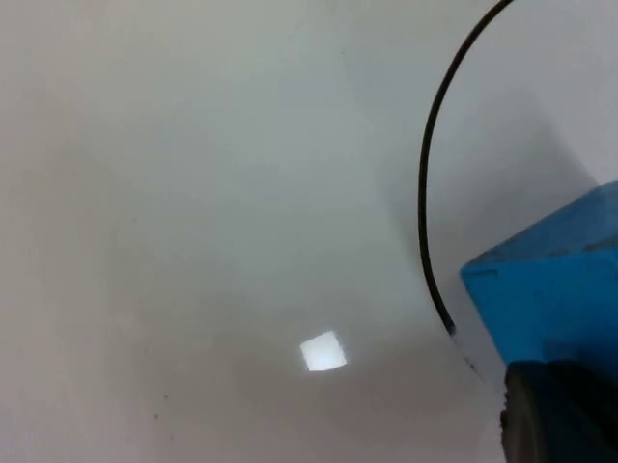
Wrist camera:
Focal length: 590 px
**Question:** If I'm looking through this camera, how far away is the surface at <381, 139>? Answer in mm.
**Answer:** Roughly 150 mm.

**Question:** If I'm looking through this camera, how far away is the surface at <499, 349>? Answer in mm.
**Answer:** Roughly 144 mm.

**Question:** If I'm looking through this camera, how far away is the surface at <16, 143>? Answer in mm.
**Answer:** Roughly 129 mm.

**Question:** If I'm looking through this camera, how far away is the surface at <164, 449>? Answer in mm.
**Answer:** Roughly 128 mm.

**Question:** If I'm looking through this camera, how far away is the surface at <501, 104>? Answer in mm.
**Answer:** Roughly 160 mm.

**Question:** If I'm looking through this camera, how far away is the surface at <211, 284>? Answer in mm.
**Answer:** Roughly 135 mm.

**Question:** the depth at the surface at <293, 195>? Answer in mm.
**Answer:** About 142 mm.

